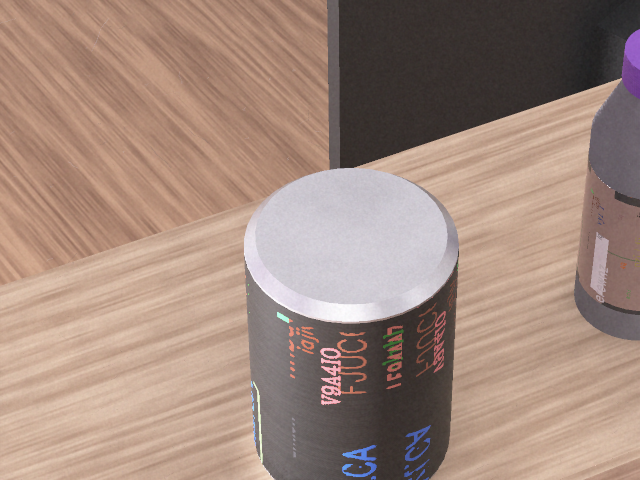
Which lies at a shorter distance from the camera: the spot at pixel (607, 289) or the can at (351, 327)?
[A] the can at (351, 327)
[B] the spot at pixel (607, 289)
[A] the can at (351, 327)
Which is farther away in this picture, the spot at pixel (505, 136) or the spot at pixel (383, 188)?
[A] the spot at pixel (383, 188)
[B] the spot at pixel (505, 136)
[B] the spot at pixel (505, 136)
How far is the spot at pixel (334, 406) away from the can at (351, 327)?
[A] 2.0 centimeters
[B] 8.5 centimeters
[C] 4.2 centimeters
[C] 4.2 centimeters
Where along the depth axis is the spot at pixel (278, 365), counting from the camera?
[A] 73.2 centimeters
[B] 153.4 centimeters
[A] 73.2 centimeters
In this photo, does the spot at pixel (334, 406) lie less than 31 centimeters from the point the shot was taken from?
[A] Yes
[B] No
[B] No
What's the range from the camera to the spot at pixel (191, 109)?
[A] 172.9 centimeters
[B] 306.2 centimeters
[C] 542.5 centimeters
[A] 172.9 centimeters
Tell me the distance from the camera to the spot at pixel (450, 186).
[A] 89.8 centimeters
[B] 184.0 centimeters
[A] 89.8 centimeters
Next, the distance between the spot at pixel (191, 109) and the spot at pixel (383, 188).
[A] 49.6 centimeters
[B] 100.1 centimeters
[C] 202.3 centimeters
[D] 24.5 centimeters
[B] 100.1 centimeters
